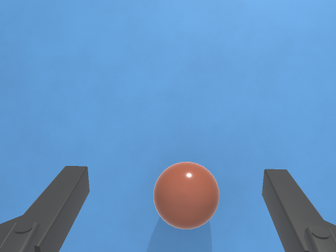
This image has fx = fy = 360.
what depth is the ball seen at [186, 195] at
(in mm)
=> 210
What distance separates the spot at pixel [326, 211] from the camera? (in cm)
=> 24
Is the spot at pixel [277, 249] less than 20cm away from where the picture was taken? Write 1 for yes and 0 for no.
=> 0
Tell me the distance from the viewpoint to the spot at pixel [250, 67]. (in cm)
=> 27
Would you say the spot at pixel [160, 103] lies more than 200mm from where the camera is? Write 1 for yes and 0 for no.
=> 1
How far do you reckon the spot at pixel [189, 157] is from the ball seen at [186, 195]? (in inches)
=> 2
